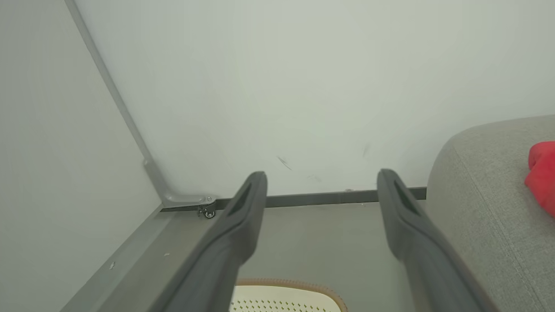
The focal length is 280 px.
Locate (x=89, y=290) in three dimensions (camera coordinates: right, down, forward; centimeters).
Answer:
(-53.9, 38.5, 80.5)

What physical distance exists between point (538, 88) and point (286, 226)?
792mm

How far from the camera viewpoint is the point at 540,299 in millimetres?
208

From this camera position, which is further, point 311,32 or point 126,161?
point 126,161

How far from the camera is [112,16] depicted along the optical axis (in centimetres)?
90.2

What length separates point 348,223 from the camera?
864 mm

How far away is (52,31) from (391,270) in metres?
1.14

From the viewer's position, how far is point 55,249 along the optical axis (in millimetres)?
739

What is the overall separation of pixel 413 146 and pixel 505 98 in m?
0.25

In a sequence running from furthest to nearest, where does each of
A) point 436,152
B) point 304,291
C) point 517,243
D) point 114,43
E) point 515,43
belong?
point 114,43, point 436,152, point 515,43, point 304,291, point 517,243

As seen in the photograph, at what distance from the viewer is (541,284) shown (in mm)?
216

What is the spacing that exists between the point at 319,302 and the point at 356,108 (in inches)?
20.87

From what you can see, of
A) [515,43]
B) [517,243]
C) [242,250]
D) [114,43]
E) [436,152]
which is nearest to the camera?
[242,250]

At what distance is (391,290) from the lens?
61.7 cm

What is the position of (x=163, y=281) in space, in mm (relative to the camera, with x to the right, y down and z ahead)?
(-353, 385, 855)

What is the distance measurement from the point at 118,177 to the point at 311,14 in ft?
2.55

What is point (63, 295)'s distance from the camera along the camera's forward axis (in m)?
0.72

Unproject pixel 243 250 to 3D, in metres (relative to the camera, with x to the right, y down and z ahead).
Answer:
(-0.011, 0.031, 0.090)

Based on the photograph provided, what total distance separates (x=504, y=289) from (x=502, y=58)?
61.4 centimetres

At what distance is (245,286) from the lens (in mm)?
557

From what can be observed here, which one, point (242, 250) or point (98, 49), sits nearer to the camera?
point (242, 250)

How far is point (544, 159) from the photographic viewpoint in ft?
0.91

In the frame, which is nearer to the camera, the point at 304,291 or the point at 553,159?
the point at 553,159
